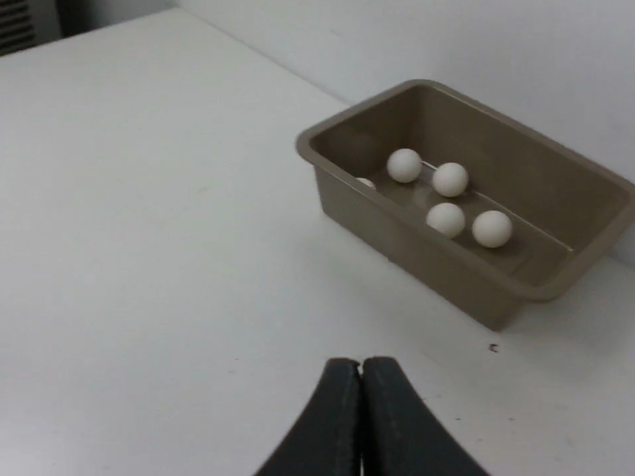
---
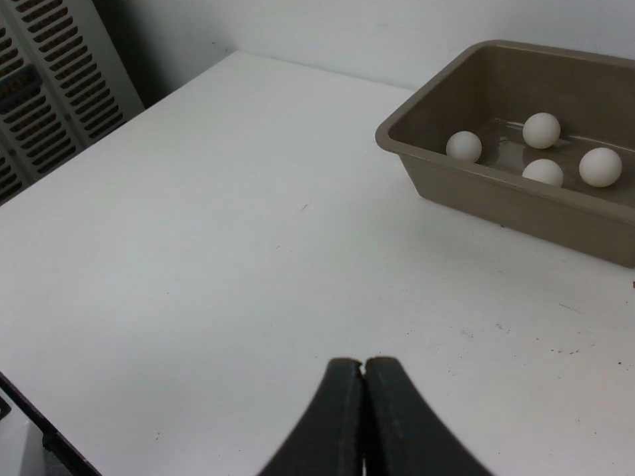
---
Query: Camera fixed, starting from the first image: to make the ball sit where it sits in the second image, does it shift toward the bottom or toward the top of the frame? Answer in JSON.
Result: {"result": "toward the top"}
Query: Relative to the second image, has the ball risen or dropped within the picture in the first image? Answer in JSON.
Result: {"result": "dropped"}
